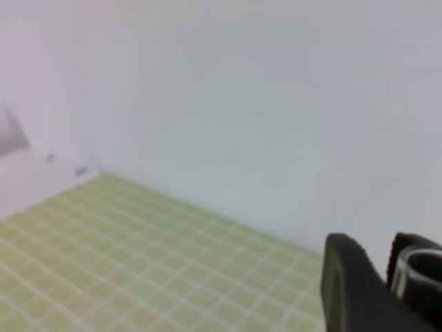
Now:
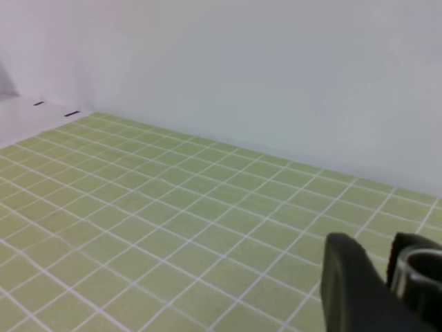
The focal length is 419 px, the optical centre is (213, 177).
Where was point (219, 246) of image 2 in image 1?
[204, 305]
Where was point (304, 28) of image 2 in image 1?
[270, 141]
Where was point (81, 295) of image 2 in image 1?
out of view
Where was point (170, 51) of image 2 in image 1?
[170, 138]
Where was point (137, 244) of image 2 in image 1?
[144, 301]
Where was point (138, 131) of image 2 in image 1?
[140, 195]
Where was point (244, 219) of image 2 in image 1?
[222, 283]
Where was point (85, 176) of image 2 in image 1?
[99, 238]
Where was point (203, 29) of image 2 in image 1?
[196, 128]
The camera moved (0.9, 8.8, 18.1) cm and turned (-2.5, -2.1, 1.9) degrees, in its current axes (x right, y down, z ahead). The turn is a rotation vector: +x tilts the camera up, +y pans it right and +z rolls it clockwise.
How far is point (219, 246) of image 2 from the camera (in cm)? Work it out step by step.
Match in image 1: (204, 305)
Lens distortion: small
Corrected for the turn = (204, 305) rotated by (2.5, 2.1, -1.9) degrees = (223, 285)
Shift in y = 285 - 246 = 39 px
Pixels from centre = 285 - 177 = 108 px
Depth = (focal length * move down - pixels from centre * move ahead) / shift = (419 * 8.8 - 108 * 18.1) / 39 = (3687.2 - 1954.8) / 39 = 1732.4 / 39 = 44.4 cm
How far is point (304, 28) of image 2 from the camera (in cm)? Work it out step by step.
Match in image 1: (270, 141)
Lens distortion: small
Corrected for the turn = (270, 141) rotated by (2.5, 2.1, -1.9) degrees = (284, 120)
Shift in y = 120 - 28 = 92 px
Pixels from centre = 120 - 177 = -57 px
Depth = (focal length * move down - pixels from centre * move ahead) / shift = (419 * 8.8 - (-57) * 18.1) / 92 = (3687.2 - (-1031.7)) / 92 = 4718.9 / 92 = 51.3 cm
